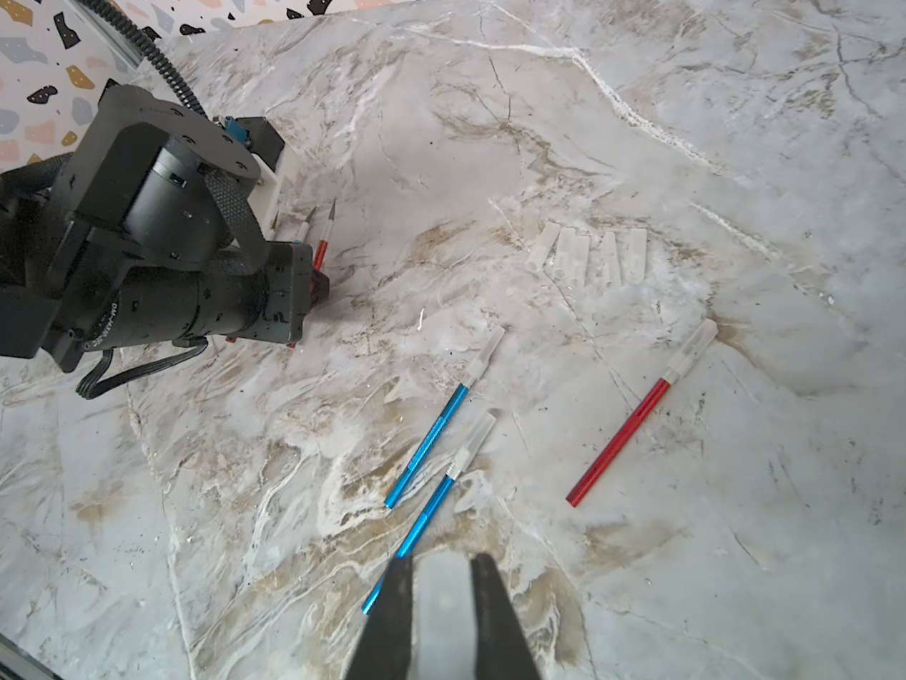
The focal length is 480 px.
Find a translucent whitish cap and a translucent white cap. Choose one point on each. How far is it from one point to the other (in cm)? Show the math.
Translucent whitish cap: at (478, 366), depth ≈ 35.1 cm
Translucent white cap: at (702, 336), depth ≈ 30.7 cm
Gap across the image ≈ 14.2 cm
Depth gap = 35.1 − 30.7 = 4.4 cm
Total distance = √(gap across the image² + depth gap²) = √(14.2² + 4.4²) = 14.9 cm
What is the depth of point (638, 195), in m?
0.377
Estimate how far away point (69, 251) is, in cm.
21.4
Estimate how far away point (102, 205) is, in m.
0.214
